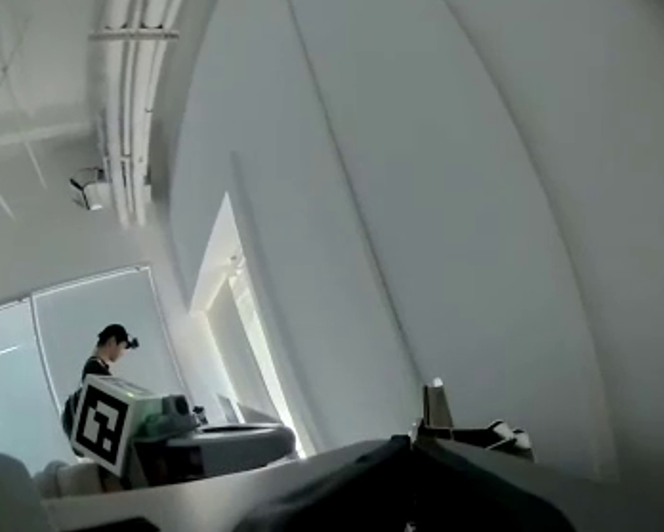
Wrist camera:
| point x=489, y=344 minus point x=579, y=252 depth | 107 millimeters. |
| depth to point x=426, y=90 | 360 millimeters. |
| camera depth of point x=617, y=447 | 195 millimeters. |
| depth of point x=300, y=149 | 644 millimeters. |
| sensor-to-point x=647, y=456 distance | 161 millimeters. |
